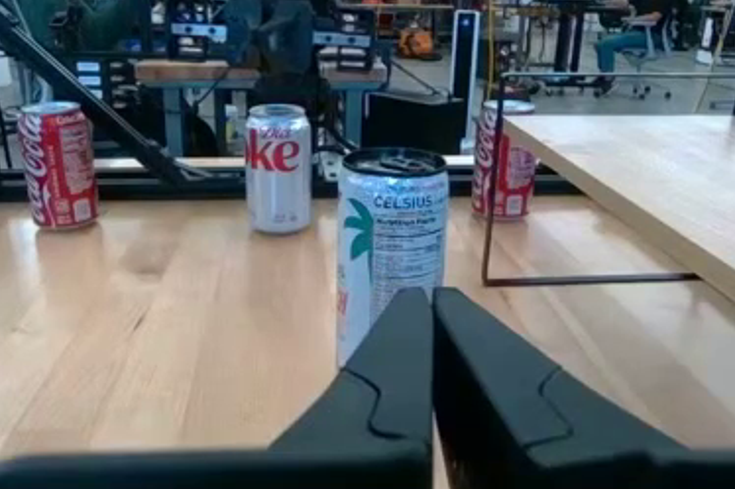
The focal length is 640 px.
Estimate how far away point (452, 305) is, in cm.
9.8
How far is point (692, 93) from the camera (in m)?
4.163
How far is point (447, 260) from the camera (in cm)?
59.8
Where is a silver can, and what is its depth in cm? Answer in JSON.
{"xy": [278, 167], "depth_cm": 61.5}
